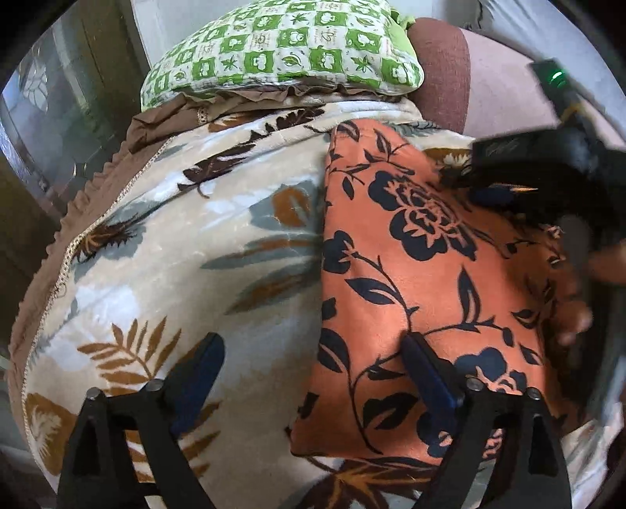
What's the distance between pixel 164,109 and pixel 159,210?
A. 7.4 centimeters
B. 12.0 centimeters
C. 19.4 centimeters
C
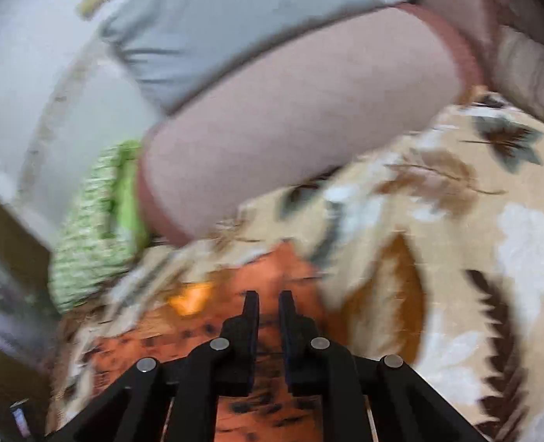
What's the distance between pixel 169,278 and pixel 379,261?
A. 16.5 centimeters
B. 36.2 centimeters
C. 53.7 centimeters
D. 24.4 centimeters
B
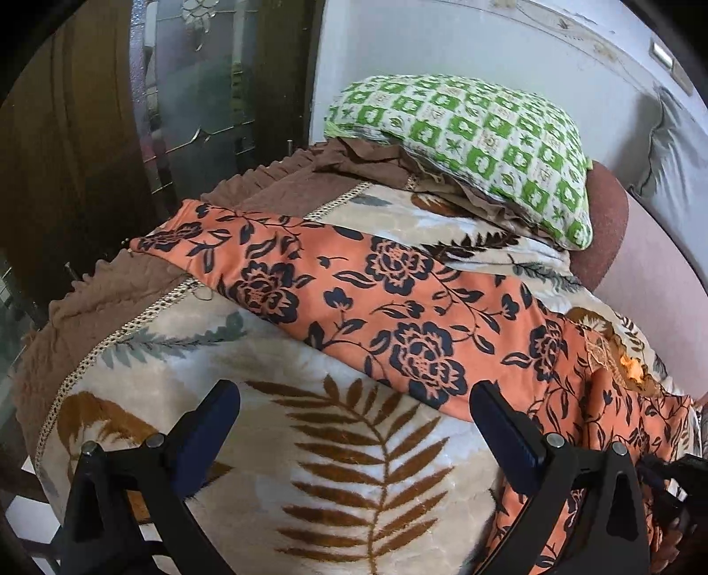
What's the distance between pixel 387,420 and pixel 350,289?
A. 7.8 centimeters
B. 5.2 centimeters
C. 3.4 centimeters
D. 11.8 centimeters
D
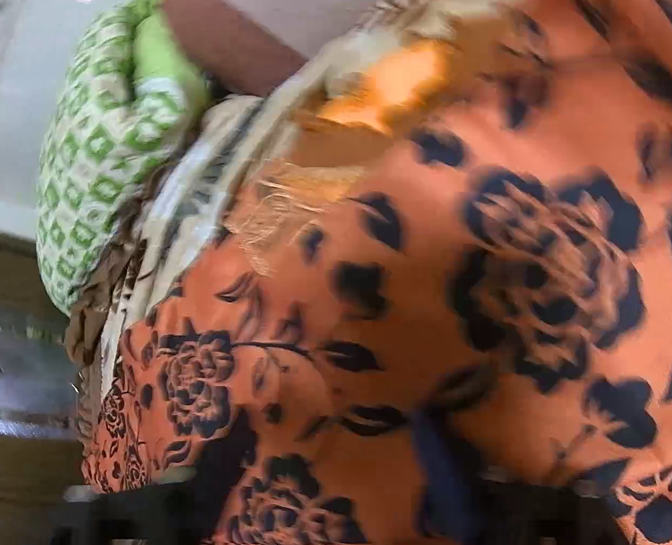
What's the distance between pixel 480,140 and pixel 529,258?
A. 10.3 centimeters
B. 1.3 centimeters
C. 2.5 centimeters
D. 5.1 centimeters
D
